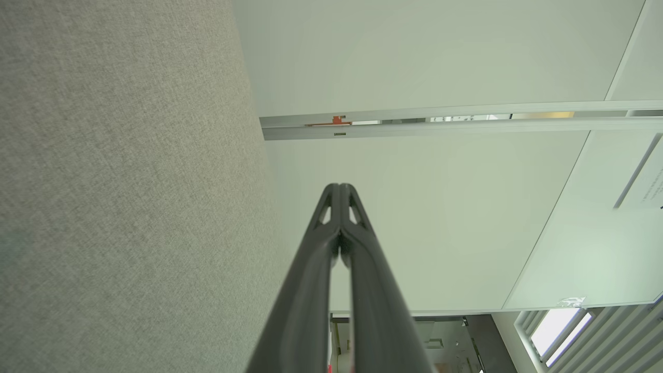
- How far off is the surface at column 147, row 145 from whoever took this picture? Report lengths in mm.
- about 183 millimetres
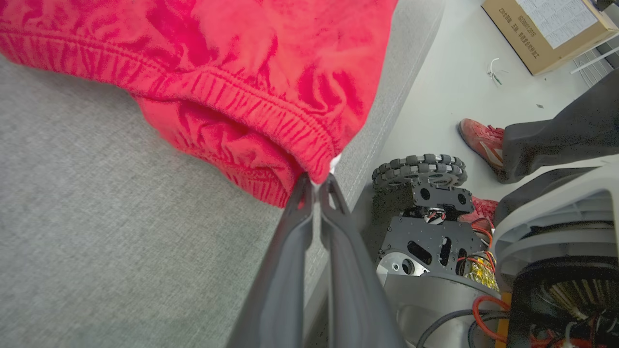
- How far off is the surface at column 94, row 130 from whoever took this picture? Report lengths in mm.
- about 122 millimetres
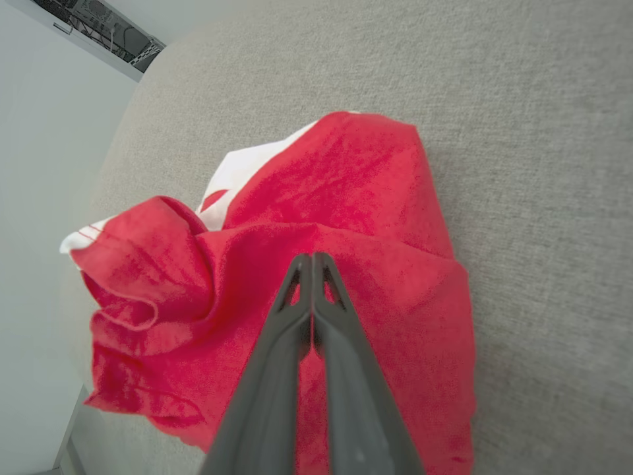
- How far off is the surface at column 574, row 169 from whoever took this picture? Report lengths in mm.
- about 126 millimetres
